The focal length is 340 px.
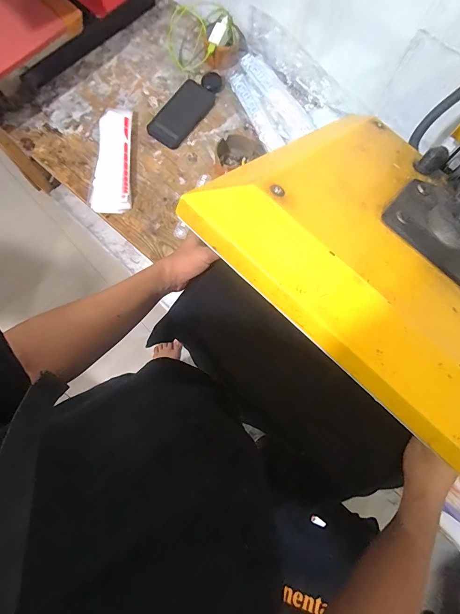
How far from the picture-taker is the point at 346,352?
0.262 meters

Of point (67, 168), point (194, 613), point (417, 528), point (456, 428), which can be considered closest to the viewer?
point (456, 428)

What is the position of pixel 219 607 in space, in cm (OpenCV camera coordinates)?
(-1.7, 47.0, 52.7)

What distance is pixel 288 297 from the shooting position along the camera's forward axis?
0.266 meters

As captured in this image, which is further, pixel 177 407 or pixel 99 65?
pixel 99 65

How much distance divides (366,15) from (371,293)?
23.51 inches

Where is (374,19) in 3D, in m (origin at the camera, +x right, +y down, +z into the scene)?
(0.247, -0.492, 0.577)

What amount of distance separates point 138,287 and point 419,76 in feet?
1.993

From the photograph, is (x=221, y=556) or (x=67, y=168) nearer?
(x=221, y=556)

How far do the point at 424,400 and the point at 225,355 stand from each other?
448mm

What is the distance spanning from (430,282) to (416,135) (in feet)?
1.159

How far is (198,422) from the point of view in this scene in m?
0.654

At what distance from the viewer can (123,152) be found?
28.38 inches

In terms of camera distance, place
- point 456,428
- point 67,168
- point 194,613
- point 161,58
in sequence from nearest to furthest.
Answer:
point 456,428 < point 194,613 < point 67,168 < point 161,58

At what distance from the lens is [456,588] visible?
47.28 inches

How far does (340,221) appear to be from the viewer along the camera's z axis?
0.960 feet

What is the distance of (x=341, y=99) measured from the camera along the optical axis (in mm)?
728

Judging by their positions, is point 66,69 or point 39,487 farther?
point 66,69

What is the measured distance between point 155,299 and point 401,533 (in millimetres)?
438

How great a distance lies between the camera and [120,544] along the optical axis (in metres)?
0.553

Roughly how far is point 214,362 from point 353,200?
436 mm

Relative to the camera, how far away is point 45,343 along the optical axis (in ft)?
1.239

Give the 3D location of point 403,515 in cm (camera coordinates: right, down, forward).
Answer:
(21.8, 26.2, 42.3)
